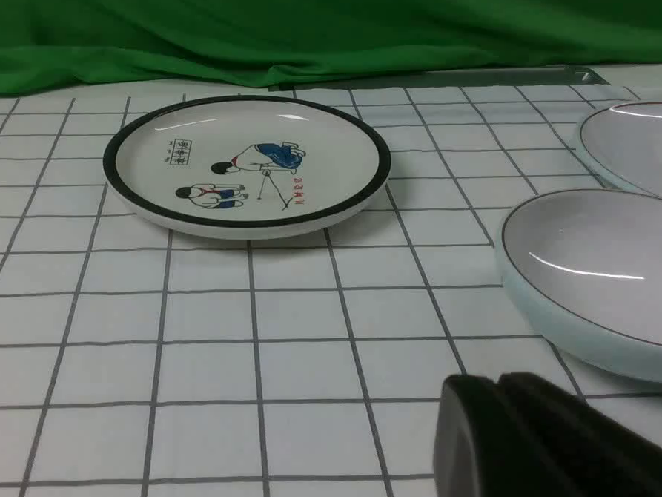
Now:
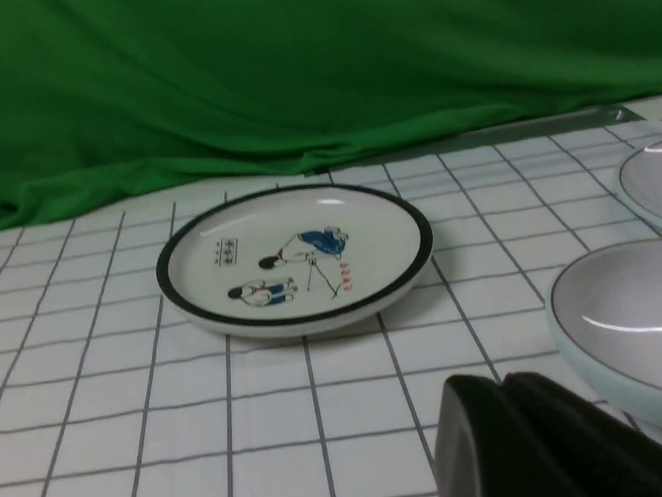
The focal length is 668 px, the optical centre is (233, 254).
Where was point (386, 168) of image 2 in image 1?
[352, 93]
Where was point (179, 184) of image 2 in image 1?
[136, 79]
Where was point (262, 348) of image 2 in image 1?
[204, 248]
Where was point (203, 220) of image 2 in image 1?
[158, 116]
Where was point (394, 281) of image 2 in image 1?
[346, 200]
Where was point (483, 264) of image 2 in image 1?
[435, 197]
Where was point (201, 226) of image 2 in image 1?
[155, 122]
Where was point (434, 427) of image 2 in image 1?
[367, 341]
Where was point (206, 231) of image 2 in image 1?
[160, 127]
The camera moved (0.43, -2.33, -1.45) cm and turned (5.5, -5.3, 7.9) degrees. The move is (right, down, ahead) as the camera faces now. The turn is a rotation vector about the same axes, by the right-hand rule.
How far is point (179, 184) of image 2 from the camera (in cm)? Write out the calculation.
Match in image 1: (136, 79)
Lens distortion: small
With the camera's turn undone = (136, 79) rotated by (-5.5, 5.3, -7.9) degrees = (182, 158)
Shift in y = 158 − 184 = -26 px
Pixels from centre = 158 − 254 = -96 px
Depth = (focal length × move down − pixels from centre × move ahead) / shift = (668 × (-2.33) − (-96) × (-1.45)) / (-26) = (-1556.44 − 139.2) / (-26) = -1695.64 / (-26) = 65.2 cm
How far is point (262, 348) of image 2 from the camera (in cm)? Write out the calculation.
Match in image 1: (204, 248)
Lens distortion: small
With the camera's turn undone = (204, 248) rotated by (-5.5, 5.3, -7.9) degrees = (270, 312)
Shift in y = 312 − 348 = -36 px
Pixels from centre = 312 − 254 = 58 px
Depth = (focal length × move down − pixels from centre × move ahead) / shift = (668 × (-2.33) − 58 × (-1.45)) / (-36) = (-1556.44 − (-84.1)) / (-36) = -1472.34 / (-36) = 40.9 cm
